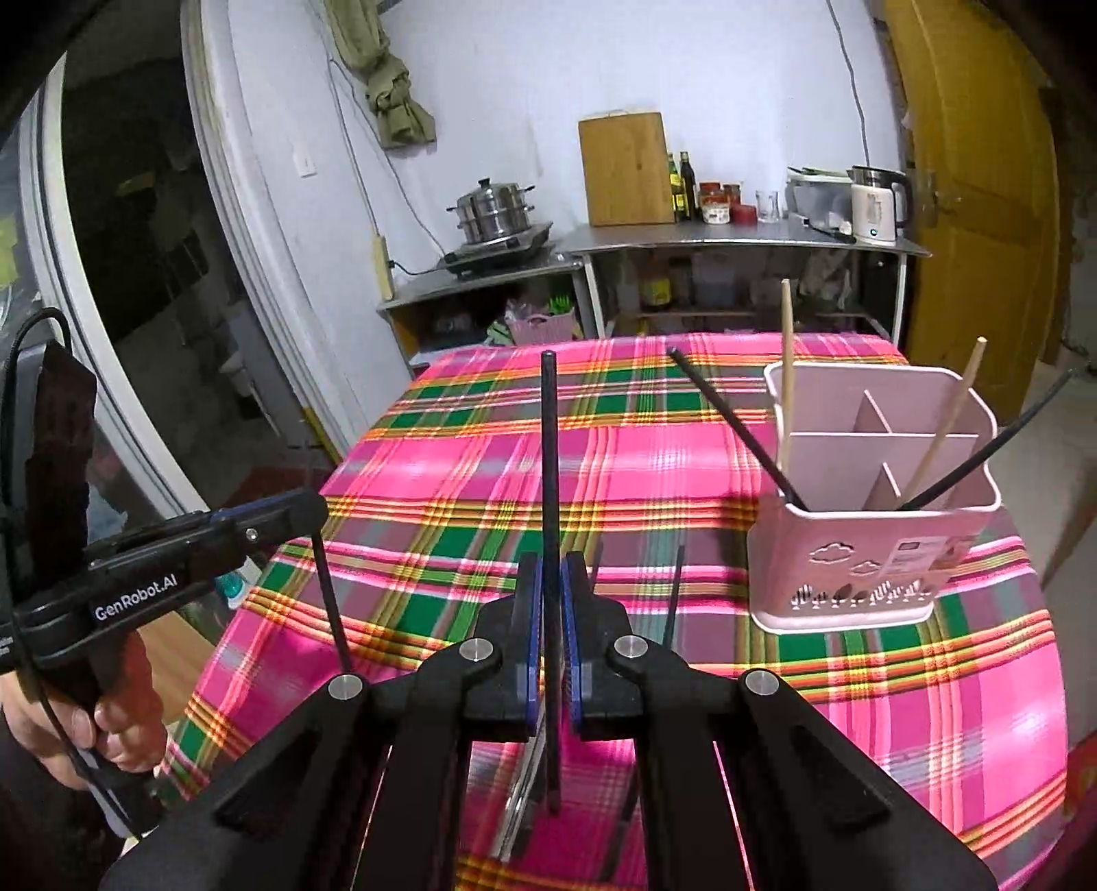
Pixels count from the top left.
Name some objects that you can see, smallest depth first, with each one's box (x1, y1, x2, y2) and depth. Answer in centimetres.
pink plastic basket: [748, 362, 1001, 633]; 20.2 cm
clear drinking glass: [756, 191, 781, 223]; 114.0 cm
glass jar: [699, 182, 730, 225]; 119.3 cm
dark glass bottle: [681, 151, 701, 220]; 119.8 cm
wooden cutting board: [578, 112, 674, 225]; 121.0 cm
stainless steel pot: [446, 178, 534, 245]; 121.7 cm
pink plastic basket: [508, 308, 575, 345]; 130.3 cm

